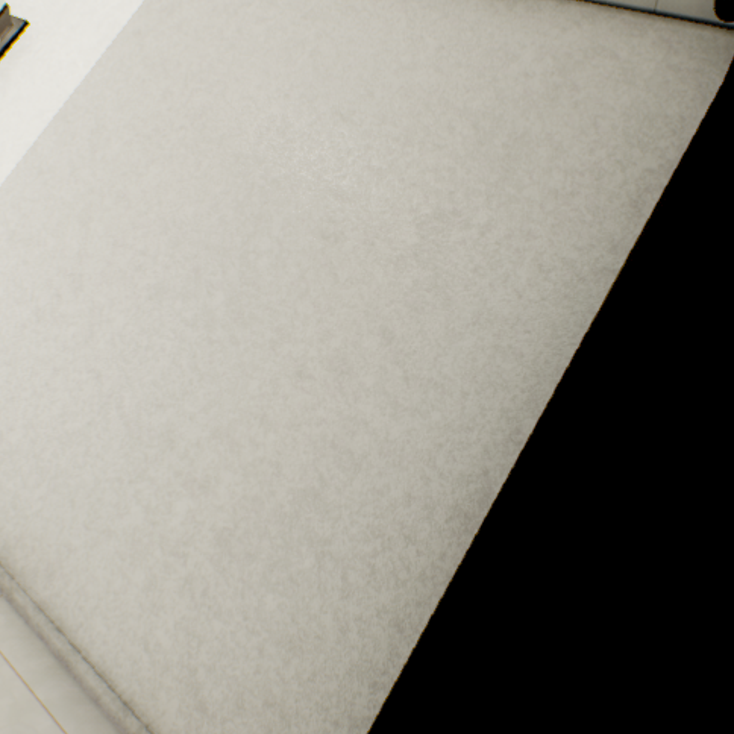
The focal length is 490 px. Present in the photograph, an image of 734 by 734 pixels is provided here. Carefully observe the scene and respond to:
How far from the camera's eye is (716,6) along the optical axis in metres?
1.44

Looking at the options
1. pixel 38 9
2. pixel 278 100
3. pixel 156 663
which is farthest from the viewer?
pixel 38 9

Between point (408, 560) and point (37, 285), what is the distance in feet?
6.68

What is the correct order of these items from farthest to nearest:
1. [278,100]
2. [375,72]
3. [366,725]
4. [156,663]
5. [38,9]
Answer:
[38,9]
[278,100]
[375,72]
[156,663]
[366,725]

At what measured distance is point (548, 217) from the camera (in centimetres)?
160

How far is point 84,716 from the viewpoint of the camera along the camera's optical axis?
5.19 feet

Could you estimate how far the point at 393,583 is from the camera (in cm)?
145

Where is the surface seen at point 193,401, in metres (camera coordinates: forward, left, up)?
(1.86, 0.63, -0.12)

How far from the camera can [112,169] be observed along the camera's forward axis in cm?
238

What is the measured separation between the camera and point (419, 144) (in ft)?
6.08

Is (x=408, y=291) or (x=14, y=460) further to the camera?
(x=14, y=460)

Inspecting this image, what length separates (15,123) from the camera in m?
2.73

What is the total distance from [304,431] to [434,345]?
53 cm

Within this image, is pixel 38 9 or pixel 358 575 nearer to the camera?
pixel 358 575

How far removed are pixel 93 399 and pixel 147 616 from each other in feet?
2.77

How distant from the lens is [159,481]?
1.82m

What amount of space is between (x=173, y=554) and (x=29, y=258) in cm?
159

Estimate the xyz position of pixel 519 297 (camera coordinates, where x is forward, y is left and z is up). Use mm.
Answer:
(1555, -507, 228)

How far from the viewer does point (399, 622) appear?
141 cm

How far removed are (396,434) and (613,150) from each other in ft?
4.01

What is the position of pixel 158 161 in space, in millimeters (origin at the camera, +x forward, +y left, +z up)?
(2293, 937, 938)

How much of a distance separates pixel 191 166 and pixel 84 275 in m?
0.67
